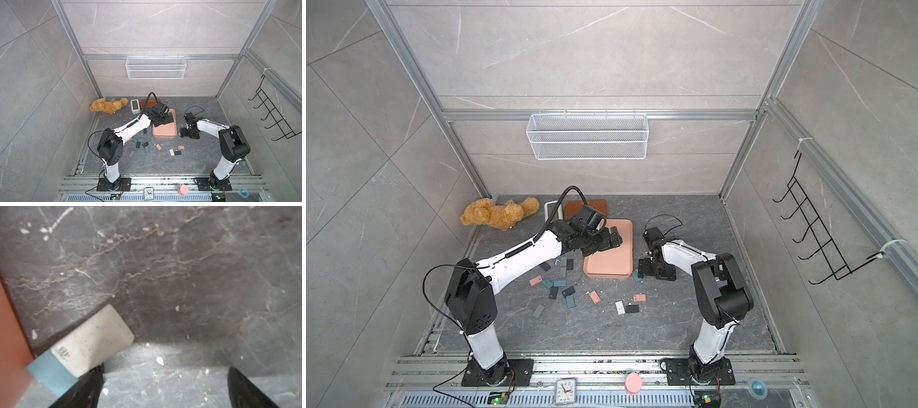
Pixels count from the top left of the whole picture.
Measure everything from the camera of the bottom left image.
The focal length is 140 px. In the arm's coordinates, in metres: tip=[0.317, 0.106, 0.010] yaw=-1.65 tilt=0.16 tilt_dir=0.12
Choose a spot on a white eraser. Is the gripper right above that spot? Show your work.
White eraser: pixel (95, 340)
Where the gripper would land: (168, 369)
Offset right in the image ≈ -0.048 m
Offset up in the image ≈ 0.022 m
Image right, in the arm's axes = (cos(yaw), sin(yaw)) = (cos(-1.65), sin(-1.65)) = (-0.079, -0.997)
Image up, in the arm's axes = (-sin(yaw), cos(yaw)) = (0.997, -0.079)
Move = offset right · image right + offset up · image up = -0.048 · (-0.079, -0.997) + 0.022 · (0.997, -0.079) = (0.026, 0.046) m
New position = tip + move = (0.317, 0.106) + (0.026, 0.046) = (0.343, 0.152) m
Length of the move = √(0.026² + 0.046²) = 0.053 m
Lined up (within 0.02 m)? 0.053 ≥ 0.02, so no
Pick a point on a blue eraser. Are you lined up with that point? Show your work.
Blue eraser: pixel (50, 374)
Where the gripper would land: (168, 369)
Offset right in the image ≈ -0.078 m
Offset up in the image ≈ 0.001 m
Image right, in the arm's axes = (cos(yaw), sin(yaw)) = (cos(-1.65), sin(-1.65)) = (-0.079, -0.997)
Image up, in the arm's axes = (-sin(yaw), cos(yaw)) = (0.997, -0.079)
Move = offset right · image right + offset up · image up = -0.078 · (-0.079, -0.997) + 0.001 · (0.997, -0.079) = (0.007, 0.078) m
New position = tip + move = (0.317, 0.106) + (0.007, 0.078) = (0.324, 0.184) m
Length of the move = √(0.007² + 0.078²) = 0.078 m
Lined up (within 0.02 m)? 0.078 ≥ 0.02, so no
